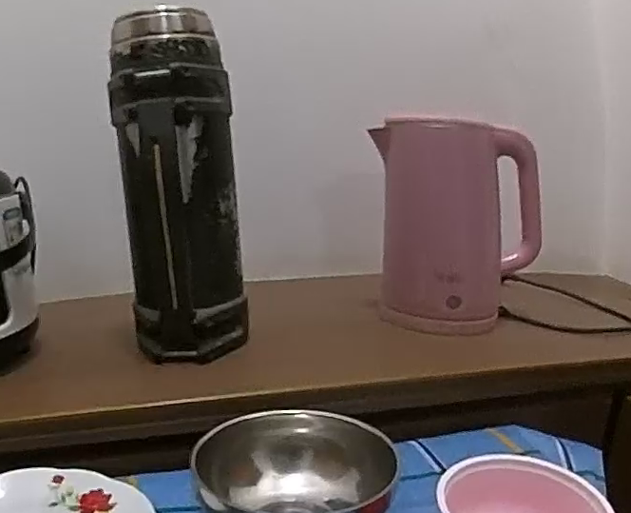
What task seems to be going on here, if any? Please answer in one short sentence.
No clear task is under way; the items are just sitting there untouched.
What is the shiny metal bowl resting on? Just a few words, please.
a blue patterned cloth
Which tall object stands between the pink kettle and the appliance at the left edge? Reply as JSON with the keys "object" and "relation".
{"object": "black flask", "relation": "between the pink kettle and the appliance at the left edge"}
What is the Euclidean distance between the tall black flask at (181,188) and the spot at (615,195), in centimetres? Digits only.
87.7
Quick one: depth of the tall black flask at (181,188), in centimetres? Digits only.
48.7
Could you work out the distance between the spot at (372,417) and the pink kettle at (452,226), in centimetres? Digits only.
23.3
